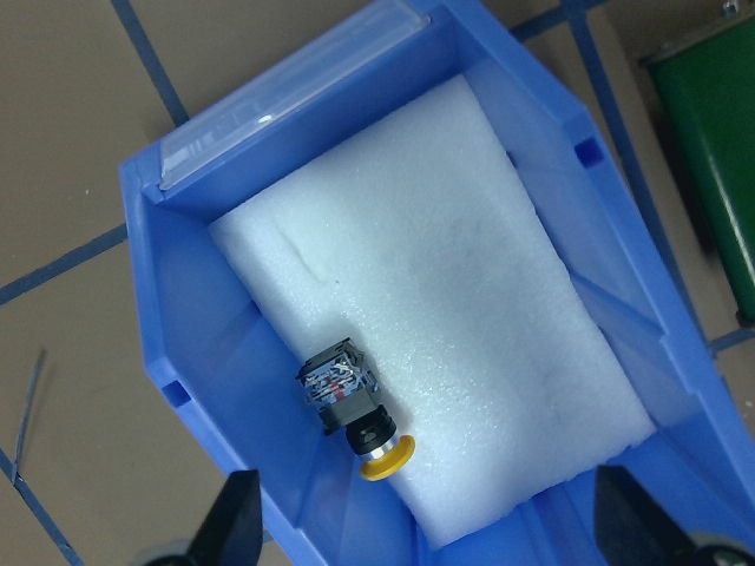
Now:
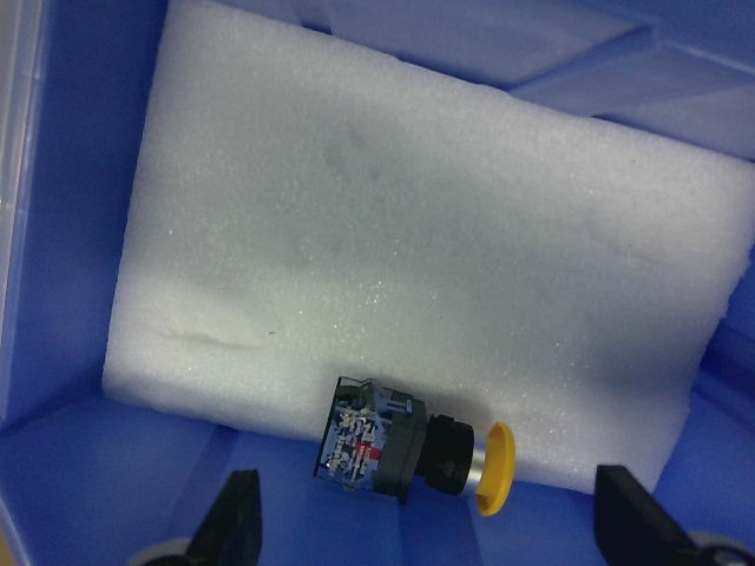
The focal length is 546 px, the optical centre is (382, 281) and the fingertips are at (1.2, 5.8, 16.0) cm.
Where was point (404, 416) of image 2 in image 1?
[371, 389]
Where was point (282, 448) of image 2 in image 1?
[273, 343]
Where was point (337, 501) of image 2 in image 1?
[295, 403]
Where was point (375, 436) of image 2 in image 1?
[349, 386]
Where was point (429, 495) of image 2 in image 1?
[340, 440]
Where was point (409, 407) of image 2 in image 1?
[376, 387]
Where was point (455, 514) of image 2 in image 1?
[345, 460]
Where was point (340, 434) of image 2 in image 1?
[331, 369]
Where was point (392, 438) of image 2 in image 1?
[357, 395]
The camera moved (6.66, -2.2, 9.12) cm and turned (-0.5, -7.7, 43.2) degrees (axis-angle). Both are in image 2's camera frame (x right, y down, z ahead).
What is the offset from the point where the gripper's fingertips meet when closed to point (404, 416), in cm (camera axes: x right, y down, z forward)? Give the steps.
Match in image 1: (371, 389)
Lens distortion: small
Without the rotation = (371, 389) rotated by (0.5, 7.7, -43.2) degrees = (514, 337)
Shift in x = 514 − 404 = 110 px
Pixels from centre = 514 − 382 = 132 px
Depth = (focal length × move right − pixels from centre × move ahead) ÷ shift = (546 × 6.66 − 132 × 9.12) ÷ 110 = (3636.36 − 1203.84) ÷ 110 = 2432.52 ÷ 110 = 22.1 cm
Right of the camera = (x − centre x) × depth ÷ focal length = (404 − 382) × 22.1 ÷ 546 = 0.9 cm
Down from the camera = (y − centre y) × depth ÷ focal length = (416 − 281) × 22.1 ÷ 546 = 5.5 cm
From the fingertips = (right, down, depth) − fingertips = (0.9, 5.5, 22.1) − (1.2, 5.8, 16.0) = (-0.3, -0.3, 6.1) cm
Between the fingers? no
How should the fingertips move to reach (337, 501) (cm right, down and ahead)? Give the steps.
Match in image 1: (295, 403)
Lens distortion: small
Without the rotation = (295, 403) rotated by (0.5, 7.7, -43.2) degrees = (467, 398)
Shift in x = 467 − 337 = 130 px
Pixels from centre = 467 − 382 = 85 px
Depth = (focal length × move right − pixels from centre × move ahead) ÷ shift = (546 × 6.66 − 85 × 9.12) ÷ 130 = (3636.36 − 775.2) ÷ 130 = 2861.16 ÷ 130 = 22.0 cm
Right of the camera = (x − centre x) × depth ÷ focal length = (337 − 382) × 22.0 ÷ 546 = -1.8 cm
Down from the camera = (y − centre y) × depth ÷ focal length = (501 − 281) × 22.0 ÷ 546 = 8.9 cm
From the fingertips = (right, down, depth) − fingertips = (-1.8, 8.9, 22.0) − (1.2, 5.8, 16.0) = (-3.0, 3.1, 6.0) cm
Between the fingers? no
